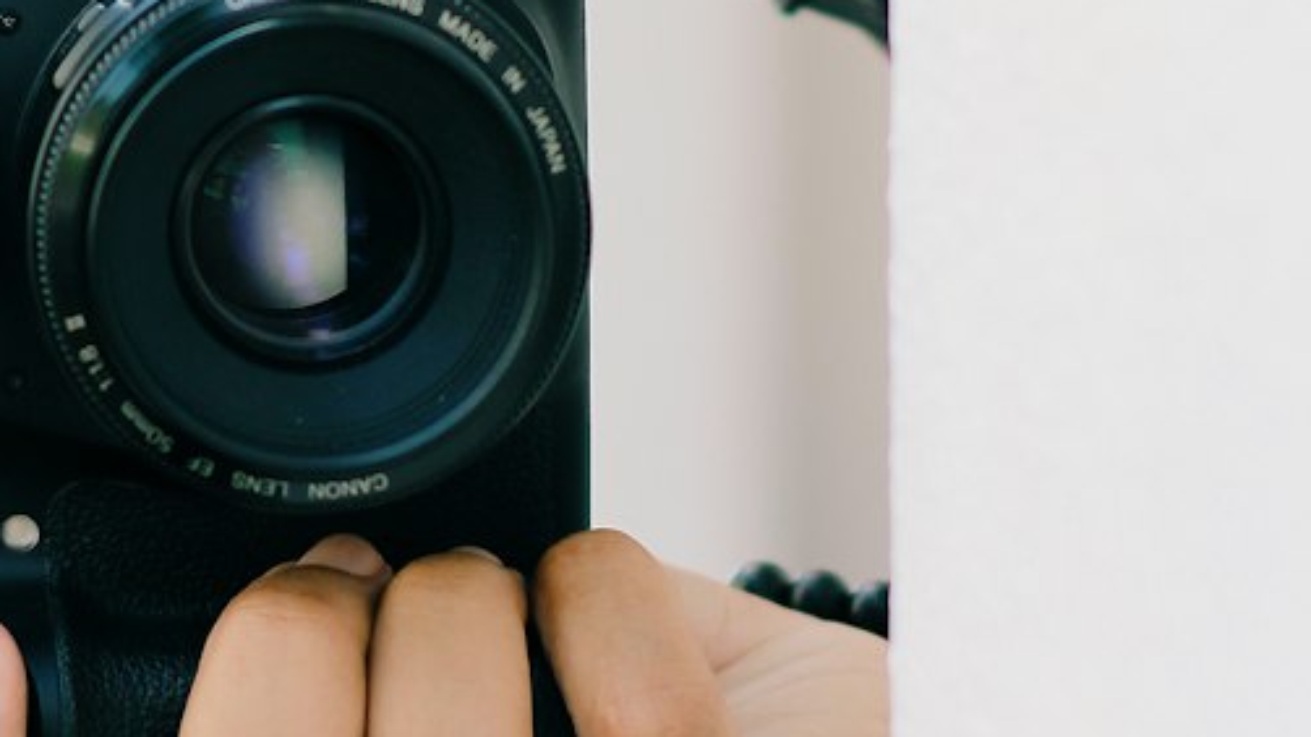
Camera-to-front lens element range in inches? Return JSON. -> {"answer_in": 25.6}
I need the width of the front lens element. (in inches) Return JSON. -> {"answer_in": 1.1}
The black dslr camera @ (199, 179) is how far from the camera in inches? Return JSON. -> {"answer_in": 25.4}
